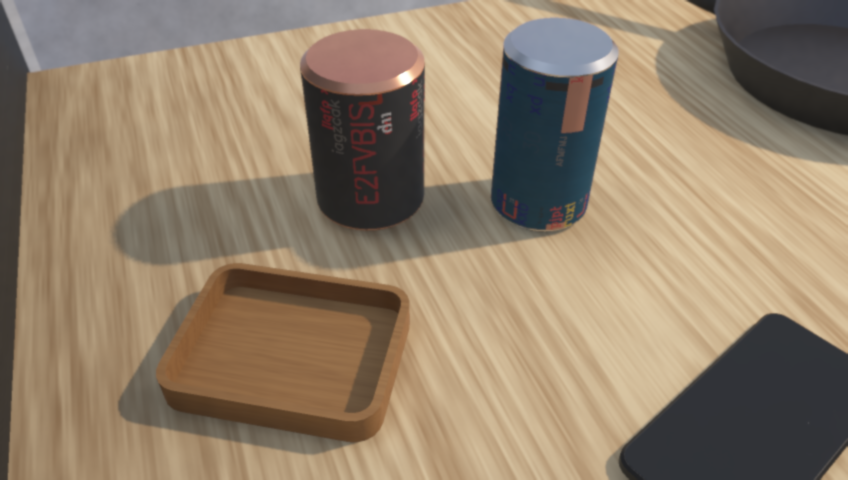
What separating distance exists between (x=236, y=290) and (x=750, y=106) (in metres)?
0.434

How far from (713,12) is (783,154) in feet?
0.594

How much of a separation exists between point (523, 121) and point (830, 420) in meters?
0.224

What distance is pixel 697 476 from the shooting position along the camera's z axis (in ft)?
1.112

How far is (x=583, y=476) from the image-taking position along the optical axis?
348 millimetres

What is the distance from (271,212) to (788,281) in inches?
13.14

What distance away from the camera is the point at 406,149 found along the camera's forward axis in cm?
44.1

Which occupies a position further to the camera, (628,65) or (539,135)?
(628,65)

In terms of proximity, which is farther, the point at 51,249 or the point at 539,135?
the point at 51,249

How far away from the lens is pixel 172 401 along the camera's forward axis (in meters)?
0.369

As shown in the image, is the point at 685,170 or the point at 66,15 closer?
the point at 685,170

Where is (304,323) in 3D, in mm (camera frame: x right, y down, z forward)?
(-68, 48, 414)

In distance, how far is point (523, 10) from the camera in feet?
2.361

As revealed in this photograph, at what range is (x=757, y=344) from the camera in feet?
1.303

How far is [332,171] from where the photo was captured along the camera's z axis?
44.6 centimetres

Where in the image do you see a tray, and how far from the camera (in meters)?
(288, 352), 0.399 meters

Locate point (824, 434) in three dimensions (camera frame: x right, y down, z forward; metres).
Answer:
(0.197, 0.096, 0.356)

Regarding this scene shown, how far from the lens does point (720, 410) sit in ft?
1.200
